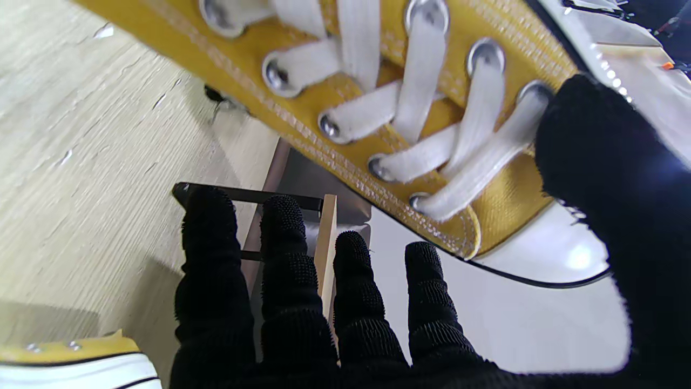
Q: Tell me the distance from the camera to the spot at pixel (248, 232).
A) 0.254 meters B) 0.124 meters C) 0.060 meters D) 0.523 meters
A: D
Q: What's the camera depth reading for the spot at pixel (51, 203)?
A) 0.179 meters B) 0.096 meters
A: A
Q: Can you tell me which is farther away, the spot at pixel (198, 127) or the spot at pixel (494, 300)?
A) the spot at pixel (494, 300) B) the spot at pixel (198, 127)
A: A
Q: Compute the depth of the spot at pixel (177, 256) in camera coordinates.
A) 0.067 meters B) 0.702 meters C) 0.146 meters D) 0.320 meters
A: D
Q: I want to know how far the spot at pixel (25, 371) is from the camera.
A) 0.117 meters B) 0.218 meters
A: A
